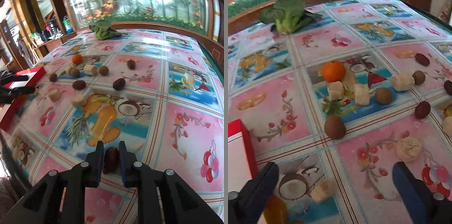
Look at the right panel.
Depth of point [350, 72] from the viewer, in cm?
roughly 24.1 centimetres

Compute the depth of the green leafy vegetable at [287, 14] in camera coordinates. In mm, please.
roughly 317 millimetres

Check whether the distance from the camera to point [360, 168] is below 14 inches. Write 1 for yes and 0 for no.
1

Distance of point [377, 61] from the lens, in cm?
roughly 25.7 centimetres

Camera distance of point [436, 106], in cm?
roughly 19.3 centimetres

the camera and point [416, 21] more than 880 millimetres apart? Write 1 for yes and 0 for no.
0

